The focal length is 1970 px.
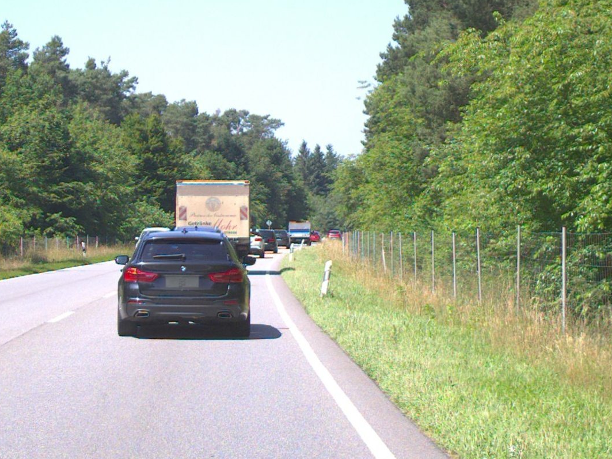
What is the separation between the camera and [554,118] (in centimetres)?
3842

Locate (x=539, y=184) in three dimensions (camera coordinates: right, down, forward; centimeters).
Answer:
(450, -87, 3832)

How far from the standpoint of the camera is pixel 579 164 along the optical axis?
3848 cm

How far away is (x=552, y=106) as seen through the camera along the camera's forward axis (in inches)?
1565

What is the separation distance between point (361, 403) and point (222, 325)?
9.74m

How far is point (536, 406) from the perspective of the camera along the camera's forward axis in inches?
631

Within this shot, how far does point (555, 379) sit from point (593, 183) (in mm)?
20022

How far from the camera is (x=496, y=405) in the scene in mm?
15709

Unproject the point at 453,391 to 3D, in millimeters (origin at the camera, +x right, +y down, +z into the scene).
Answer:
(1267, 1388, 17048)

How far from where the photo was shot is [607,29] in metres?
38.2

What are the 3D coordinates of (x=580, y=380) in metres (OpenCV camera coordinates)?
(2.61, 1.43, 18.89)

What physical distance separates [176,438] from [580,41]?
24955 millimetres

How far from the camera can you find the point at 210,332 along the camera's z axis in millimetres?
28870

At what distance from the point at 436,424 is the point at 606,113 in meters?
25.9

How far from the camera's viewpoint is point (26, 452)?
43.3ft

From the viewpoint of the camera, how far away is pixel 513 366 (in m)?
20.7

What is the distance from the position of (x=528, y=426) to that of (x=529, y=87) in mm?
24491

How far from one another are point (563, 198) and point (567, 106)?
5.97 metres
